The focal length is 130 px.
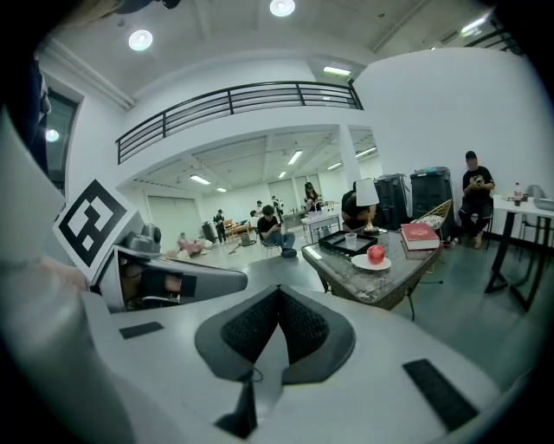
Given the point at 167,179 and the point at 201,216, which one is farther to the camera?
the point at 201,216

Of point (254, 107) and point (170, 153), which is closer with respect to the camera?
point (170, 153)

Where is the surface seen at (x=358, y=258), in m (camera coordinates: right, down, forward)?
(0.378, 0.176, 0.547)

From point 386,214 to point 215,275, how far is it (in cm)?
203.2

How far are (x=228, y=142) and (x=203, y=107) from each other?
1007 millimetres

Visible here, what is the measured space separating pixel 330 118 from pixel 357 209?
2.27 metres

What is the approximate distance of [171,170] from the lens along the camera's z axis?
289.3 cm

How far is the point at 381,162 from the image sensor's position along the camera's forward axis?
2.42 metres

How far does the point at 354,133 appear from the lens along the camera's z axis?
3153 millimetres

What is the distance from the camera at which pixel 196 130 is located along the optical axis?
1944 mm

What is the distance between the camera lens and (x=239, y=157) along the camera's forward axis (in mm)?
3483

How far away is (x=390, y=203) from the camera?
6.104 ft

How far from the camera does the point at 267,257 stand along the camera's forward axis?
8.875 ft

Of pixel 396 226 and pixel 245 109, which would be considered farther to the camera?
pixel 245 109

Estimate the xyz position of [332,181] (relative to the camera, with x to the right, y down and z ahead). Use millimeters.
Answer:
(2438, -1763, 5466)

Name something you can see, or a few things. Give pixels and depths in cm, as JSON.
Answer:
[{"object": "cup", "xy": [351, 239], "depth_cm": 66.3}]

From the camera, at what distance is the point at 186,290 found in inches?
3.29

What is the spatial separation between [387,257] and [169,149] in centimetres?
337.2
